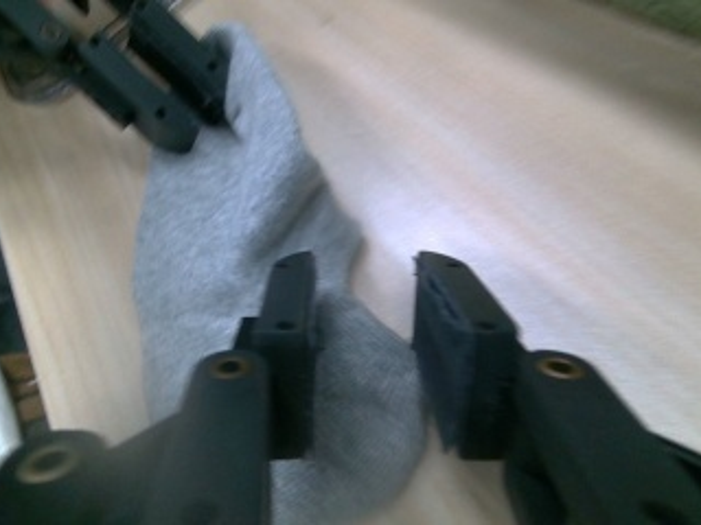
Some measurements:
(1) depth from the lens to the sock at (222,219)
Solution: 125 millimetres
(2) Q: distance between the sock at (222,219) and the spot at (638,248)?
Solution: 100 millimetres
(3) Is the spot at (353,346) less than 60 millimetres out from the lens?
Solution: no
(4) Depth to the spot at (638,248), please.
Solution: 108 millimetres
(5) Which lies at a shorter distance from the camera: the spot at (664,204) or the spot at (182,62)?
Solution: the spot at (664,204)
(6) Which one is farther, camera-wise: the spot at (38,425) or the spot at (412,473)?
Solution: the spot at (38,425)
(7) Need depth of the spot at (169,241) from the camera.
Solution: 133 millimetres
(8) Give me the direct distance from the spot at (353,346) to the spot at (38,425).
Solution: 190 millimetres
